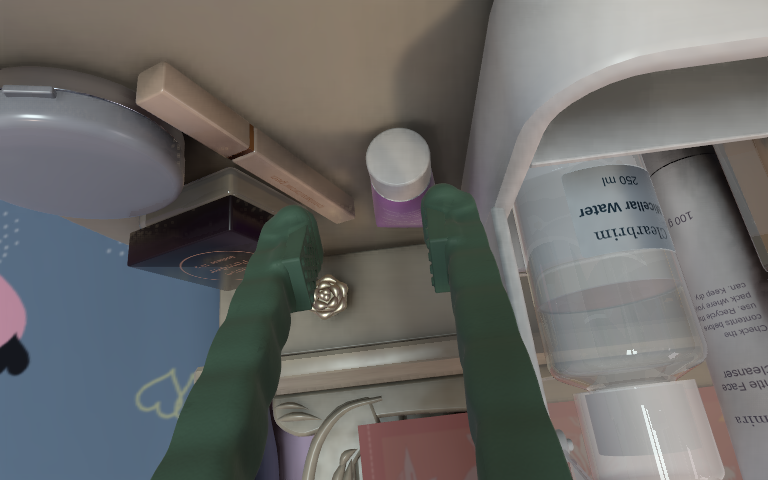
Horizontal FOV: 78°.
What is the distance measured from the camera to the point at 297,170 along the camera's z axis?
0.723 ft

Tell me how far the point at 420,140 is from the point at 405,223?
0.243 ft

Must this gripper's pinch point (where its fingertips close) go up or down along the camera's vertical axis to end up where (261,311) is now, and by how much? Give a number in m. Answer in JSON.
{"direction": "down", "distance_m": 0.021}

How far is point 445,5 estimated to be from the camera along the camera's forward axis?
15.1cm

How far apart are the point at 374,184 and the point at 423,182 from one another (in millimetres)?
22

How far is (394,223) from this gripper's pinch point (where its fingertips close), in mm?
104

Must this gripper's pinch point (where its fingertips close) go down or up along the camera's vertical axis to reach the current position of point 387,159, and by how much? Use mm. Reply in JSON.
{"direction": "up", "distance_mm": 31}

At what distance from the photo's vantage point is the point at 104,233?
0.919 feet

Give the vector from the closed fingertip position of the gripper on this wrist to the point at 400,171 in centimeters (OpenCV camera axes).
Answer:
(1.2, -2.5, 2.8)

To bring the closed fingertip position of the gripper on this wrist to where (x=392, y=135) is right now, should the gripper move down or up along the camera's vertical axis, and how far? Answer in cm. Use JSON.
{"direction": "up", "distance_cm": 4.1}

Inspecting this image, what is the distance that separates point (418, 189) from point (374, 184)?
0.065ft

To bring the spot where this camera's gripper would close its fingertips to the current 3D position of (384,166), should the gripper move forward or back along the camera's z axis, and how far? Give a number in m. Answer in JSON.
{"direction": "forward", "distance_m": 0.030}

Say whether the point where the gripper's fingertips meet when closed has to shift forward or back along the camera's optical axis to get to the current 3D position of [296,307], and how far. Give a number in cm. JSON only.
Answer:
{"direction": "back", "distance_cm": 2.9}

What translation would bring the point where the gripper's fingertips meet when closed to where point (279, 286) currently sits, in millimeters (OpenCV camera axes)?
(-24, 16, -44)

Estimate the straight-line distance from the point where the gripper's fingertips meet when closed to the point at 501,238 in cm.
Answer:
4.9

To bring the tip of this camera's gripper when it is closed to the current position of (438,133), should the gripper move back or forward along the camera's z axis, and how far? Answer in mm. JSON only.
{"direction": "forward", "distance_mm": 46}

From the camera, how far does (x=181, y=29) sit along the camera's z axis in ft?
0.489

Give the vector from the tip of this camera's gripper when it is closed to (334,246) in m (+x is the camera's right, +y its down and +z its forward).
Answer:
(-0.031, 0.008, 0.167)

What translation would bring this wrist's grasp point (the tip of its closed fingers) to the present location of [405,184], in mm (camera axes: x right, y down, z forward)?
(14, -19, 27)

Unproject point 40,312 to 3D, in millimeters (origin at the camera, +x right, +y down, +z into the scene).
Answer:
(-381, 80, 531)
